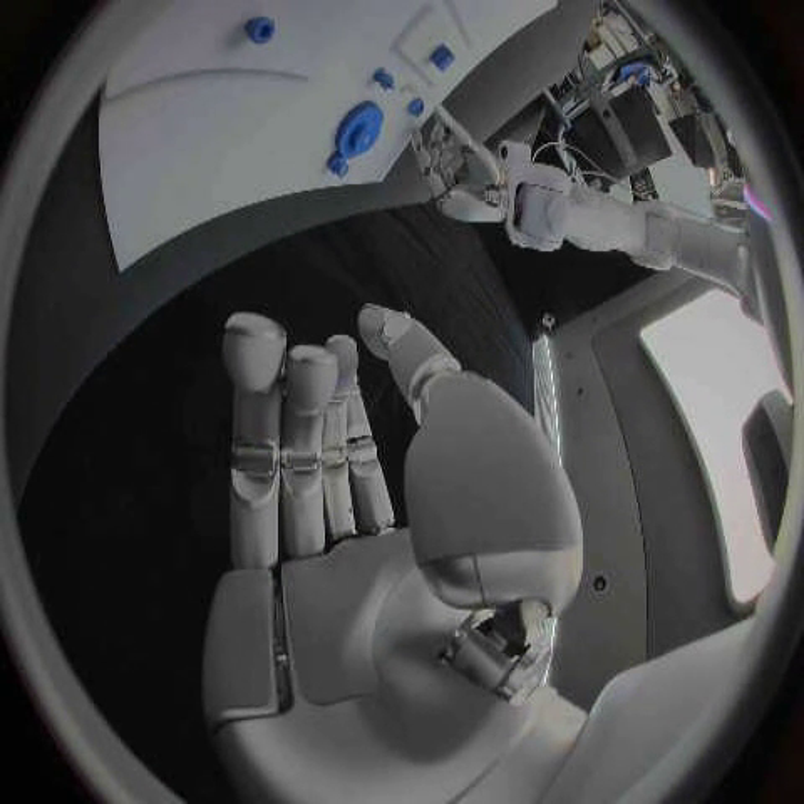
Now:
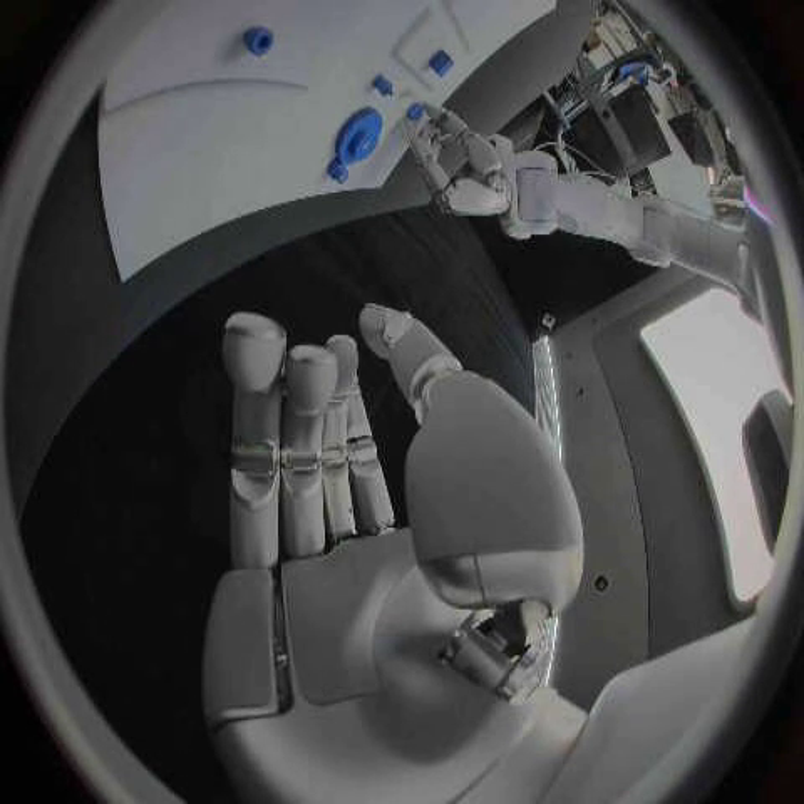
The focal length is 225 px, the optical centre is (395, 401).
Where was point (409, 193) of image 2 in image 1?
[409, 189]
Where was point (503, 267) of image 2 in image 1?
[503, 266]
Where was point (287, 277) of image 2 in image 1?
[286, 273]
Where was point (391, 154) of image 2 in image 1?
[391, 150]
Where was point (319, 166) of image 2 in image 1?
[318, 160]
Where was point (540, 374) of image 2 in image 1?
[539, 374]
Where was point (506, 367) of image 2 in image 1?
[506, 367]
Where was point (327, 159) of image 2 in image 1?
[327, 153]
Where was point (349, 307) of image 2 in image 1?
[348, 306]
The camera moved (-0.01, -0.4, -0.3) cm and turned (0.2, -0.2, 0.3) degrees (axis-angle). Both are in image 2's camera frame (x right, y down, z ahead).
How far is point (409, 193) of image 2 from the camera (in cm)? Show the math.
In image 1: (409, 189)
Lens distortion: too large to triangulate
Depth by eye ≈ 46.8 cm
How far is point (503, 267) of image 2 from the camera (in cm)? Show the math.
In image 1: (503, 266)
Lens distortion: too large to triangulate
Depth by eye ≈ 230.3 cm
